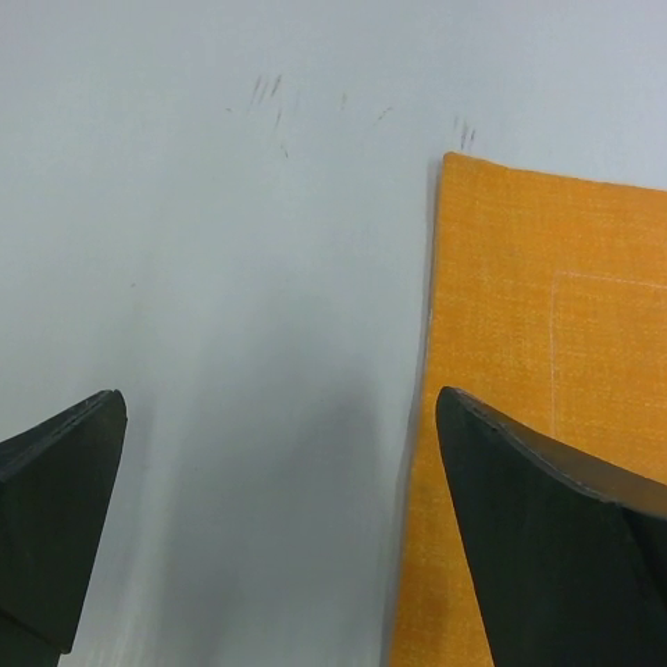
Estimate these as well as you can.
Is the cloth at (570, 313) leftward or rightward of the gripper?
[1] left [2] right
2

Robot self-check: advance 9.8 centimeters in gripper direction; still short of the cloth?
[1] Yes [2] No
2

